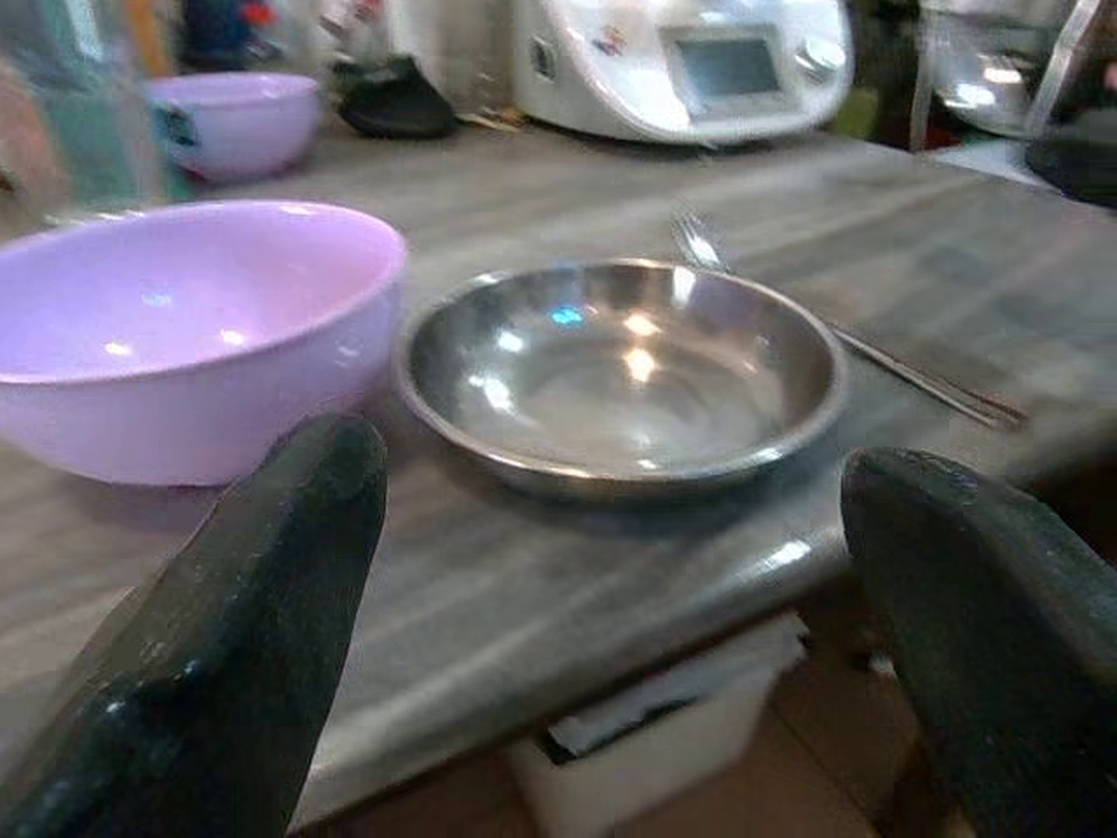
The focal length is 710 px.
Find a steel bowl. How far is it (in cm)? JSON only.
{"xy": [620, 370], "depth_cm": 28.2}
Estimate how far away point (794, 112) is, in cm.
60.0
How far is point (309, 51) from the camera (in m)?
0.637
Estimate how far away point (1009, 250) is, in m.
0.408
